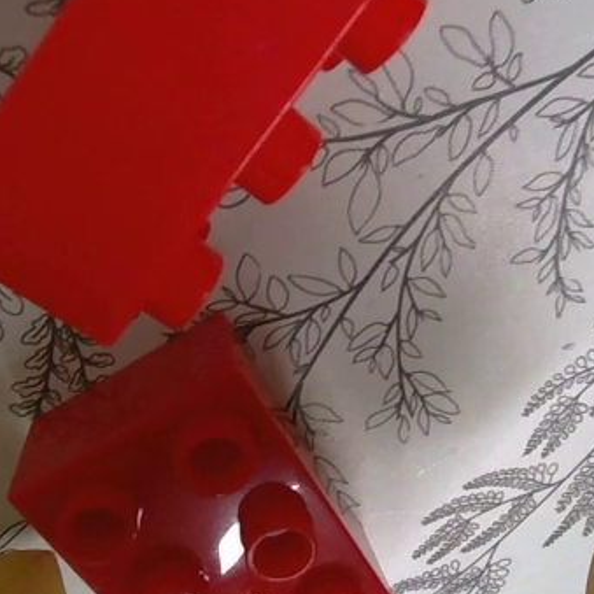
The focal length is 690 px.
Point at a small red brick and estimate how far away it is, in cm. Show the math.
Location: (205, 540)
Endpoints: (97, 593), (307, 467)
Span in pixels = √((307 − 97)² + (593 − 467)²) = 245 px
Actual span ≈ 3.1 cm
Depth = focal length × actual span / span in pixels = 690 × 3.1 / 245 = 8.7 cm
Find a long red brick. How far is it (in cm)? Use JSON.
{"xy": [167, 99], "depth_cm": 5.7}
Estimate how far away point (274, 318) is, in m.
0.10
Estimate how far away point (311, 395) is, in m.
0.10
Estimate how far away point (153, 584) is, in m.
0.09
